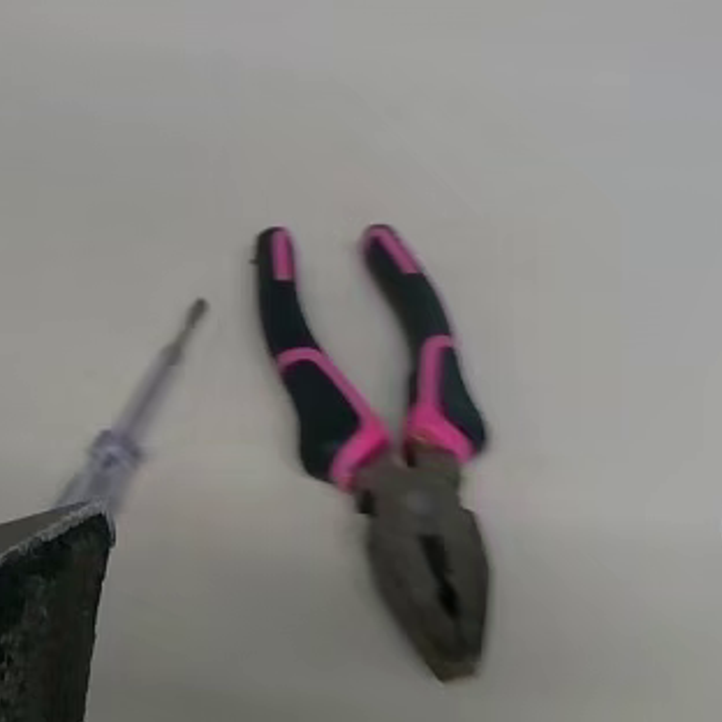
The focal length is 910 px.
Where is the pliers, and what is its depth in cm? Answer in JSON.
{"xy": [429, 556], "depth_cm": 21.1}
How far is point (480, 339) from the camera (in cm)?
27.5
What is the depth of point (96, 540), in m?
0.096
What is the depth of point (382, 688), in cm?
19.3
